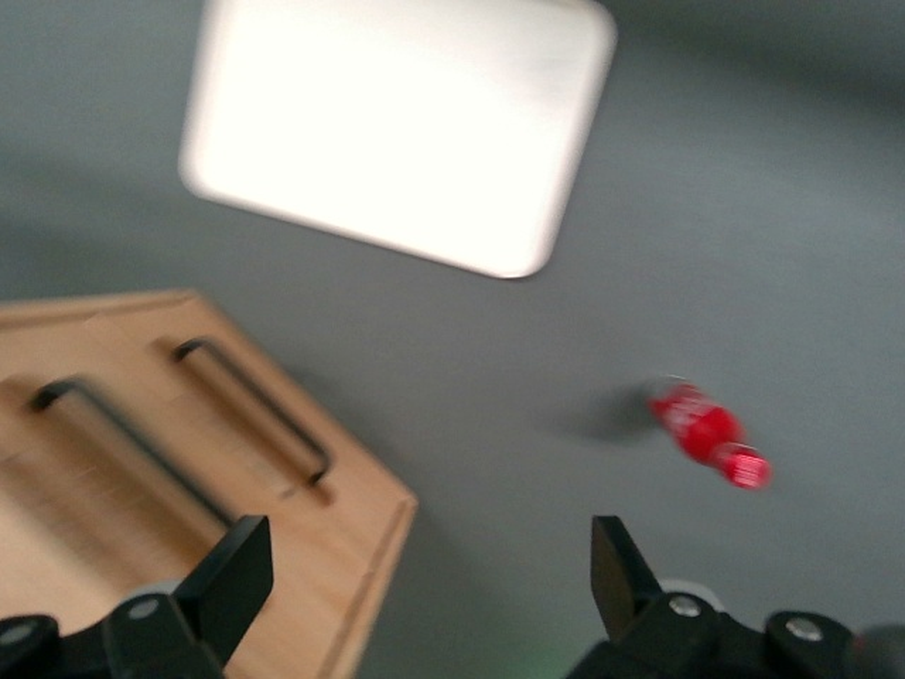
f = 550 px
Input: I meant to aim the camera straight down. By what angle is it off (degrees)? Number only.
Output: 11
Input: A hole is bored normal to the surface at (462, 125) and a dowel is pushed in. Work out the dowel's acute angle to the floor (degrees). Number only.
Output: 90
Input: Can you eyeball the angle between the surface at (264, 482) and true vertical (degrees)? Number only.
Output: 0
